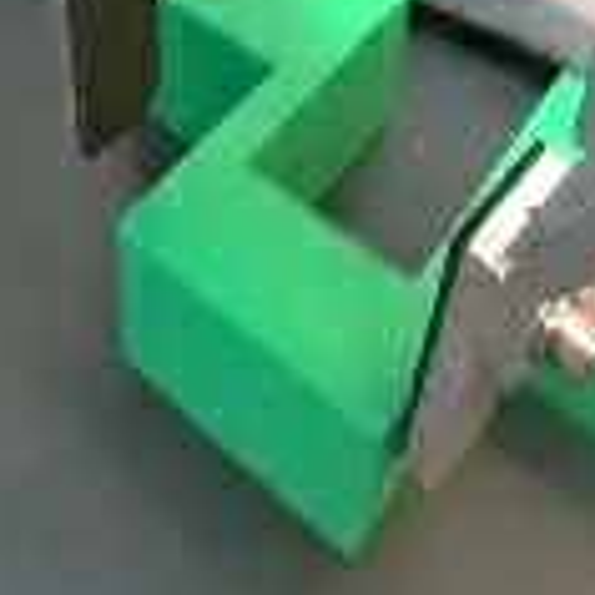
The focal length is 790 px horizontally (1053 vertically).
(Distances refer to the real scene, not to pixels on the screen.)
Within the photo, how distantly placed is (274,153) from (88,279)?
5.0cm

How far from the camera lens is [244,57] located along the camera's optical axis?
193 mm

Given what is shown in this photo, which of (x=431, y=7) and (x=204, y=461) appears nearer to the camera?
(x=204, y=461)

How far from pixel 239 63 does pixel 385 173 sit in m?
0.048

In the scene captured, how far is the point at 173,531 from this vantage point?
15.2 centimetres

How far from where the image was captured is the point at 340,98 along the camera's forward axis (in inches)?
7.86

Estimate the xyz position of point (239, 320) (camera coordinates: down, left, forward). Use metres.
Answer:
(0.003, 0.011, 0.145)

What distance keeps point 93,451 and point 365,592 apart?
59mm

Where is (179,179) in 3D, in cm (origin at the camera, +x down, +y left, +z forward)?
(-1.8, 2.4, 16.3)

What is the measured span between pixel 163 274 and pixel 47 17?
0.399 feet

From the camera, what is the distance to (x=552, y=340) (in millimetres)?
123

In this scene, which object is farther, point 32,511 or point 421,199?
point 421,199

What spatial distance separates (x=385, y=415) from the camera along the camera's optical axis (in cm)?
13.6

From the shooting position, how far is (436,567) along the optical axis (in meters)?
0.156

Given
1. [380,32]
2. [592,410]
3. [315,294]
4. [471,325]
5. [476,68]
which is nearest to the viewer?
[471,325]

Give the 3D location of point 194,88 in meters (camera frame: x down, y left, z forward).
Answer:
(-0.040, 0.027, 0.206)

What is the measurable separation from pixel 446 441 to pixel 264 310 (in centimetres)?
3.7

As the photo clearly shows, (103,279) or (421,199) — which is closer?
(103,279)

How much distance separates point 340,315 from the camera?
0.148 meters

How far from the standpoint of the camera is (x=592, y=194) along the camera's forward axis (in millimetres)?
105

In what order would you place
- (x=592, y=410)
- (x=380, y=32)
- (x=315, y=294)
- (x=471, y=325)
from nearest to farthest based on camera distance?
(x=471, y=325) → (x=315, y=294) → (x=592, y=410) → (x=380, y=32)

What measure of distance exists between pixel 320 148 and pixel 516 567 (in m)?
0.087

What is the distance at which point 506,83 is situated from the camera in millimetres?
249
